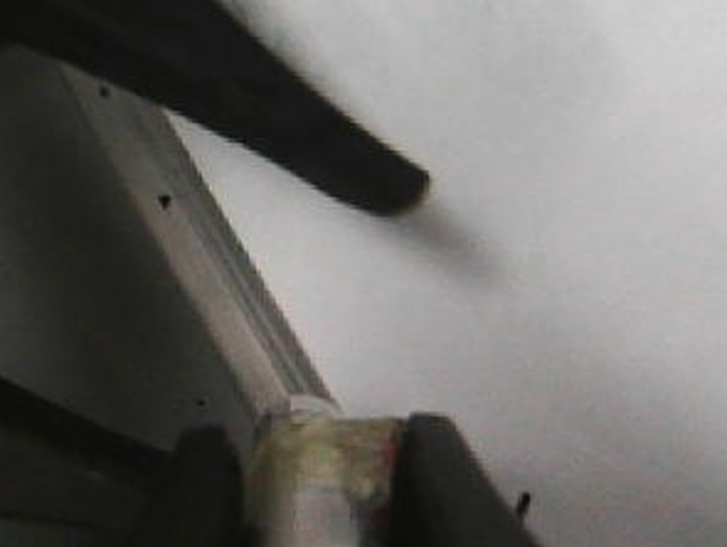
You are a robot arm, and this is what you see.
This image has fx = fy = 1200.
The camera sees the spot at <296, 124> at a depth of 15.3 centimeters.
The spot at <528, 324> is at a depth of 21.9 centimeters.
From the viewpoint of this photo, the spot at <124, 486> is 14.9 centimeters away.
The z-distance from the camera to the spot at <540, 50> is 21.0 centimeters.
Between the spot at <173, 104> and the spot at <338, 528>, the greater distance from the camera belongs to the spot at <173, 104>.
The z-distance from the camera to the spot at <678, 171> is 19.8 centimeters.
The Euclidean distance from the spot at <338, 528> to the spot at <173, 104> measures 8.3 centimeters.
